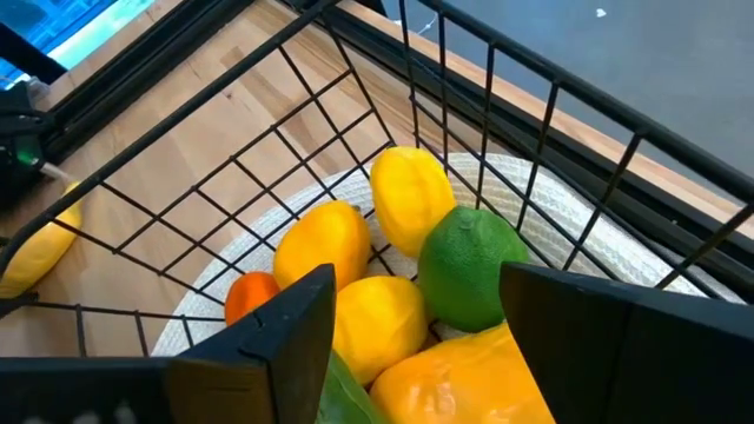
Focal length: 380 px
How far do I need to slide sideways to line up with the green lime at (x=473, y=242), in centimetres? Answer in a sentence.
Measured sideways from the fingers, the position of the green lime at (x=473, y=242) is 2.7 centimetres right.
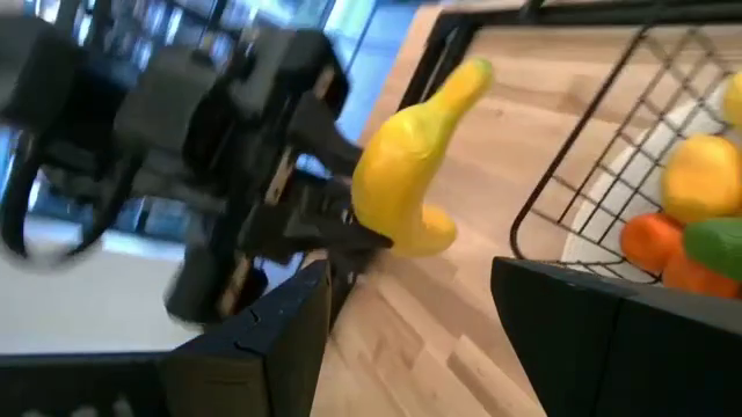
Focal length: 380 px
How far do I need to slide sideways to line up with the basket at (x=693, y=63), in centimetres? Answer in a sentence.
Measured sideways from the fingers, the position of the basket at (x=693, y=63) is 25.9 centimetres right.
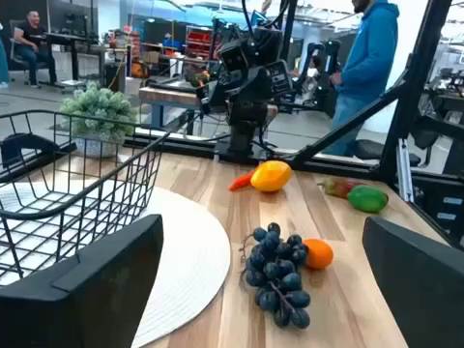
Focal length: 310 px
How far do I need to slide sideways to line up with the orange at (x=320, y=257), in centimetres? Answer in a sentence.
Measured sideways from the fingers, the position of the orange at (x=320, y=257) is 8.8 centimetres right.
